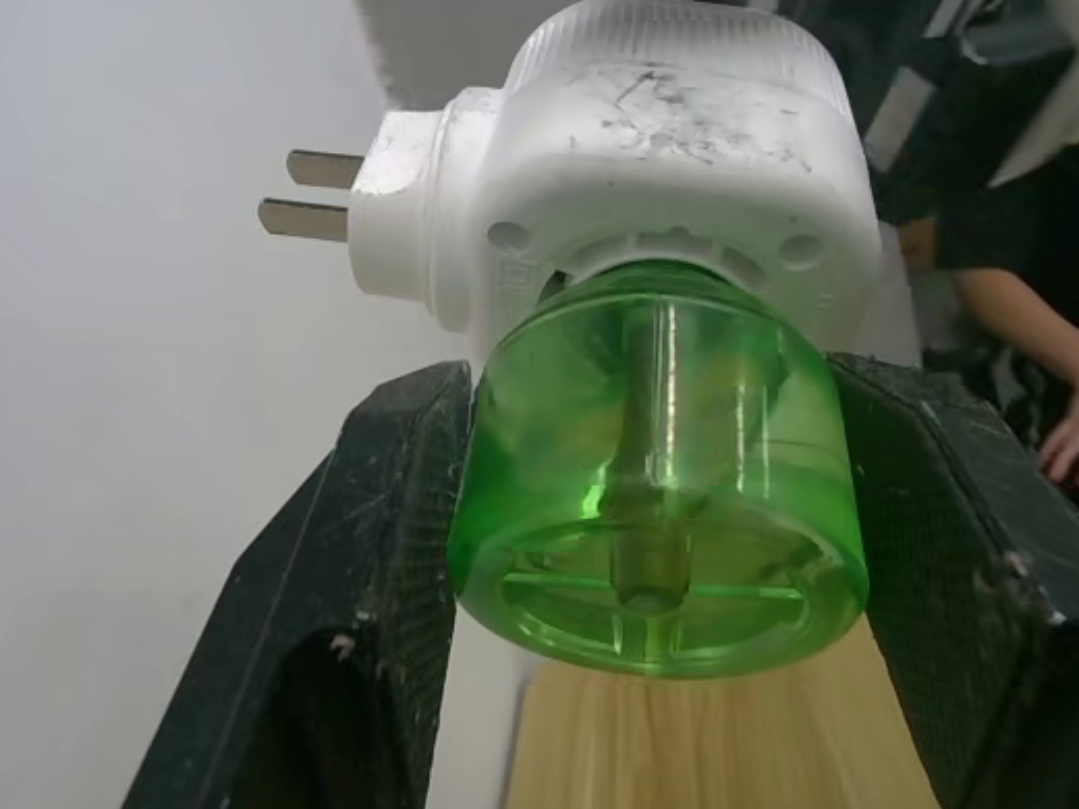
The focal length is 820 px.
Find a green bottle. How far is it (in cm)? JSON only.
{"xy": [654, 517], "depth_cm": 7.0}
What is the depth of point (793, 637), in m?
0.081
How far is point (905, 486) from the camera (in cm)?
7.3
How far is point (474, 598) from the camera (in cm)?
7.9
